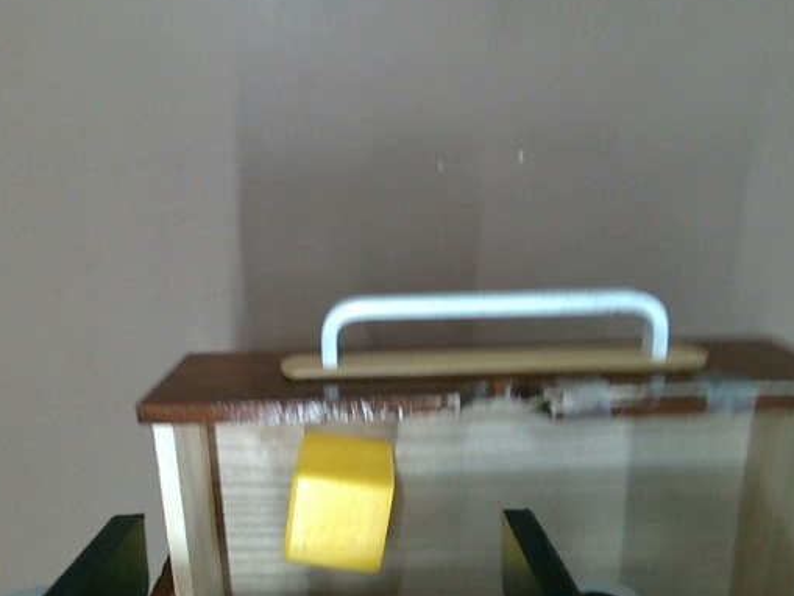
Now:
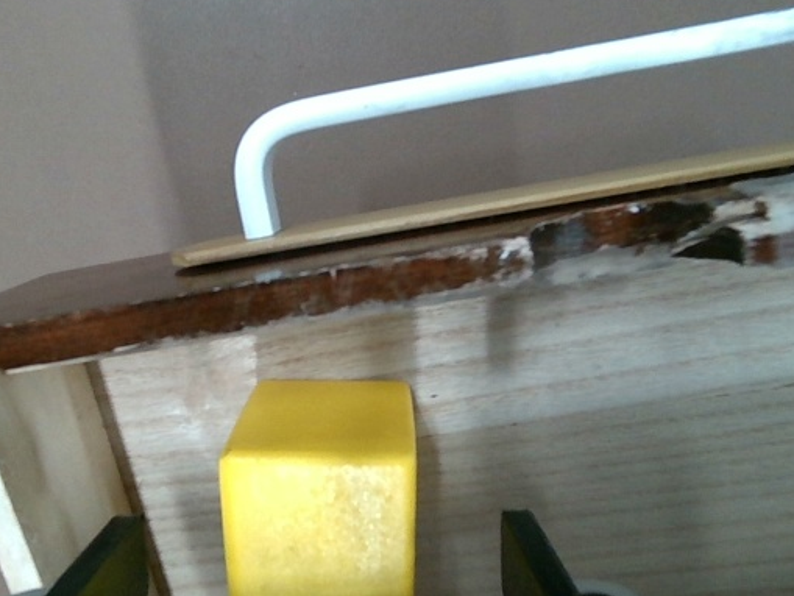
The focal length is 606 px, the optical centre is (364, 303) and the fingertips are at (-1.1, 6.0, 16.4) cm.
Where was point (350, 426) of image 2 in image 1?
[361, 466]
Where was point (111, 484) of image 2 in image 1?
[208, 481]
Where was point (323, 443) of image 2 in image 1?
[347, 474]
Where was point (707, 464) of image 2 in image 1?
[556, 509]
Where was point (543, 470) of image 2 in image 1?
[461, 502]
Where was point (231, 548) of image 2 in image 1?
[291, 524]
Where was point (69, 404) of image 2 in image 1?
[199, 434]
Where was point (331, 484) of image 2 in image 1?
[349, 496]
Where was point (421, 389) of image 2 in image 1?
[398, 448]
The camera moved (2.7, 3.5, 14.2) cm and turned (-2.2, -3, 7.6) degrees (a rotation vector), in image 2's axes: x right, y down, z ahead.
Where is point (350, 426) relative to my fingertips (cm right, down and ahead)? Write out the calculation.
Same point in image 1: (361, 466)
Lens distortion: small
Corrected for the turn = (361, 466) rotated by (2.2, 3, -7.6) degrees = (412, 439)
Shift in x = 412 - 350 = 62 px
Pixels from centre = 412 - 364 = 48 px
Depth = (focal length · move right - pixels from centre · move ahead) / shift = (606 · 2.7 - 48 · 14.2) / 62 = (1636.2 - 681.6) / 62 = 954.6 / 62 = 15.4 cm
Right of the camera = (x - centre x) · depth / focal length = (350 - 364) · 15.4 / 606 = -0.4 cm
Down from the camera = (y - centre y) · depth / focal length = (426 - 303) · 15.4 / 606 = 3.1 cm
Offset = (right, down, depth) - fingertips = (-0.4, 3.1, 15.4) - (-1.1, 6.0, 16.4) = (0.7, -2.9, -1.0) cm
Between the fingers? no
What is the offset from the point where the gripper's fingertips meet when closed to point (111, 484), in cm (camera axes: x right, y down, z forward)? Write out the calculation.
Same point in image 1: (208, 481)
Lens distortion: small
Corrected for the turn = (208, 481) rotated by (2.2, 3, -7.6) degrees = (266, 471)
Shift in x = 266 - 111 = 155 px
Pixels from centre = 266 - 364 = -98 px
Depth = (focal length · move right - pixels from centre · move ahead) / shift = (606 · 2.7 - (-98) · 14.2) / 155 = (1636.2 - (-1391.6)) / 155 = 3027.8 / 155 = 19.5 cm
Right of the camera = (x - centre x) · depth / focal length = (111 - 364) · 19.5 / 606 = -8.1 cm
Down from the camera = (y - centre y) · depth / focal length = (484 - 303) · 19.5 / 606 = 5.8 cm
Offset = (right, down, depth) - fingertips = (-8.1, 5.8, 19.5) - (-1.1, 6.0, 16.4) = (-7.0, -0.2, 3.1) cm
Between the fingers? no
